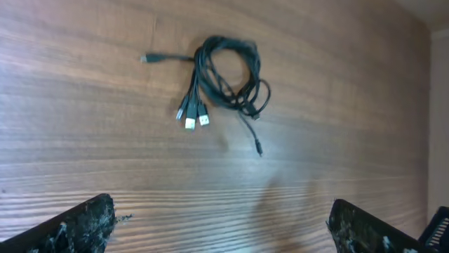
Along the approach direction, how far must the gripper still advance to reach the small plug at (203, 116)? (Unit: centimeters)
21.9 cm
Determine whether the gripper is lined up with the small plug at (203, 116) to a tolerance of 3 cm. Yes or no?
no
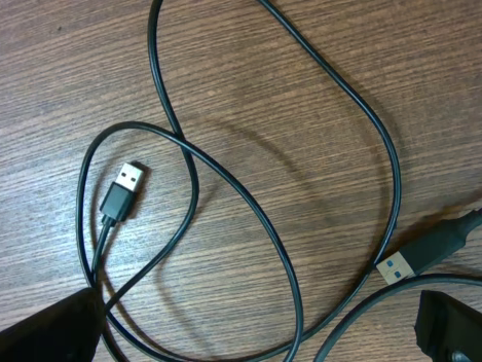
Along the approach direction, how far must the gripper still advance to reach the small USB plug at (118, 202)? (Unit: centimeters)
8.5 cm
